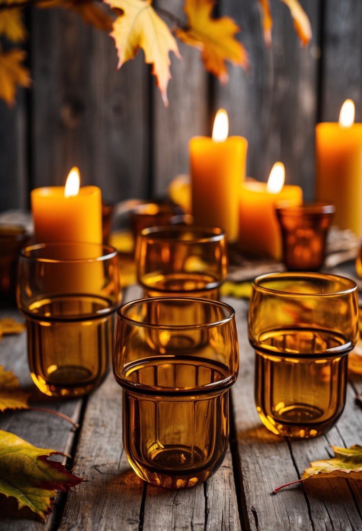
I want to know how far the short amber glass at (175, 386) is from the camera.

The short amber glass at (175, 386) sits about 62.4 cm away.

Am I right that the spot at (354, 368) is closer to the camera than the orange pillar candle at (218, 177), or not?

Yes.

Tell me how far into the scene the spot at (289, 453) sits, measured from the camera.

The camera is 64.2 cm from the spot at (289, 453).

